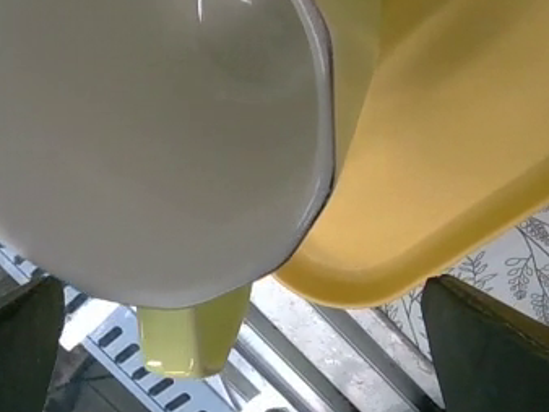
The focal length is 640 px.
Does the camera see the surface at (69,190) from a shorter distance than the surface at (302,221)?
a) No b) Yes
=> a
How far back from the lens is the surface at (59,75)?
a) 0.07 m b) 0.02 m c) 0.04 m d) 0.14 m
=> d
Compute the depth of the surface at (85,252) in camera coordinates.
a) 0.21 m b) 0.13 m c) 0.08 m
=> b
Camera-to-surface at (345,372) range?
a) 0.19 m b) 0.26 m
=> b
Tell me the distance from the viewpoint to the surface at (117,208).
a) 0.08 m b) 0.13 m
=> b
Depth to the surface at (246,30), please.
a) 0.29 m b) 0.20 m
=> b
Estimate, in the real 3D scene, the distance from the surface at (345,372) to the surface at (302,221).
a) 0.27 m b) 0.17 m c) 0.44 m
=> b
